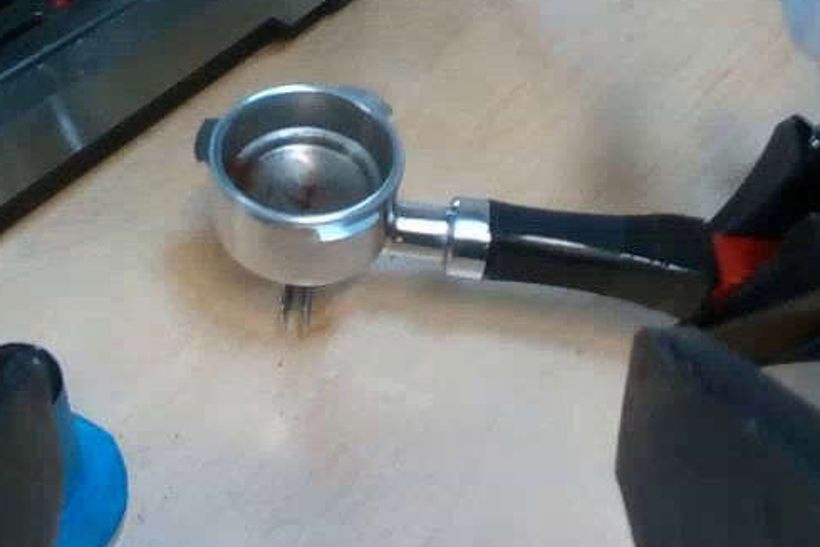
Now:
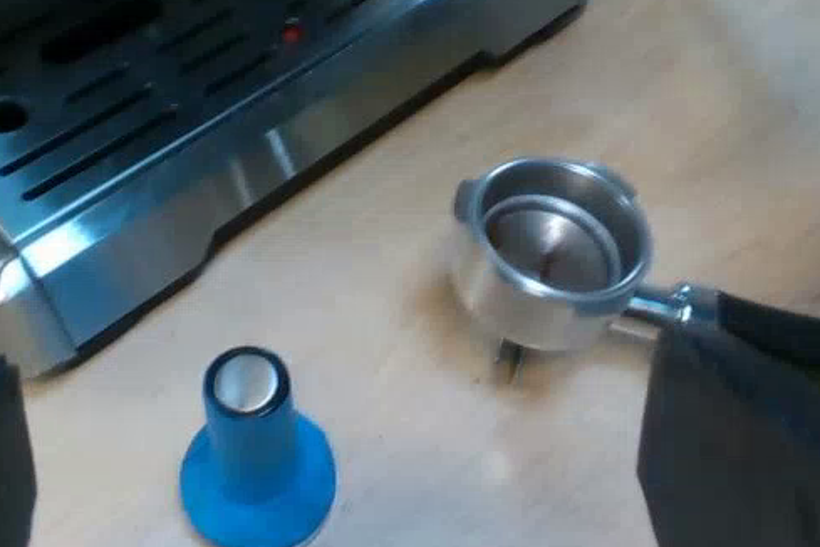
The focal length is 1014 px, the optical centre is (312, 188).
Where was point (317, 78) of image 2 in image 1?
[91, 47]
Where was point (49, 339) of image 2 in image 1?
out of view
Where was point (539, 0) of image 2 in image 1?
out of view
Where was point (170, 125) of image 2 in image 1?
out of view
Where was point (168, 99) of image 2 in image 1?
out of view
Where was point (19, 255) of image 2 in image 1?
out of view
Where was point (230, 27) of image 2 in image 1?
out of view
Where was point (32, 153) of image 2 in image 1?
out of view
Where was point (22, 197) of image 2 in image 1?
out of view
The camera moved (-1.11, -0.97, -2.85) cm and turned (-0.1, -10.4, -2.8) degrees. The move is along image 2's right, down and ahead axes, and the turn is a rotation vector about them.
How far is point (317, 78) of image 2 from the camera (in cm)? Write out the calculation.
Same point in image 1: (91, 47)
Lens distortion: small
With the camera's turn undone = (91, 47) rotated by (0.1, 10.4, 2.8) degrees = (285, 42)
Shift in y = 42 - 78 = -36 px
Pixels from centre = 42 - 188 = -146 px
Depth = (focal length × move down - pixels from centre × move ahead) / shift = (1014 × (-0.97) - (-146) × (-2.85)) / (-36) = (-983.58 - 416.1) / (-36) = -1399.68 / (-36) = 38.9 cm
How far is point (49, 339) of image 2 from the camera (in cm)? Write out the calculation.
Same point in image 1: out of view, so can't triangulate
Depth by eye ≈ 34.2 cm
